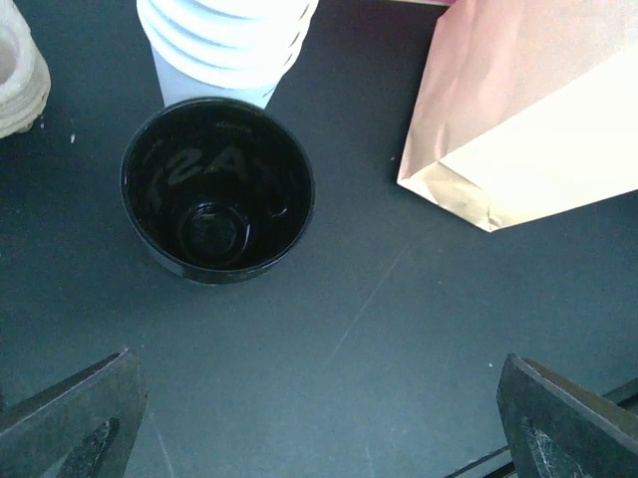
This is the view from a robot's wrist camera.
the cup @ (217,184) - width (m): 0.088
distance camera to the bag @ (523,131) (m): 0.245
